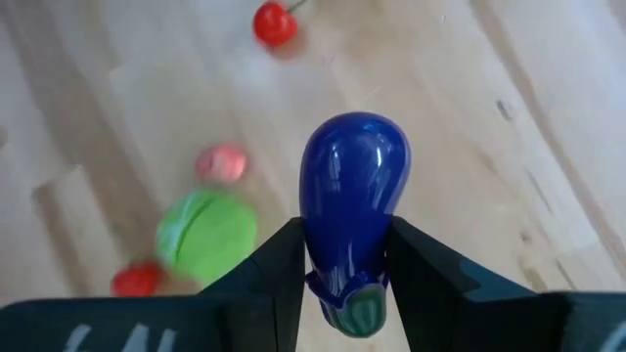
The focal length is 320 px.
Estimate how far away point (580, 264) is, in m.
0.172
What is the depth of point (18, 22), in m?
0.221
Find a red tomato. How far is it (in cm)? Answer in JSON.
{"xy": [135, 283], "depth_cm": 18.6}
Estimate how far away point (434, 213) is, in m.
0.182
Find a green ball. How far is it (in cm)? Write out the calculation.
Position in the image: (207, 226)
Opposite edges: (182, 273), (233, 195)
Apparent size = √((233 − 182)² + (273 − 195)²) = 93 px
Actual size ≈ 4.7 cm
Depth = focal length × actual size ÷ apparent size = 320 × 4.7 ÷ 93 = 16.2 cm
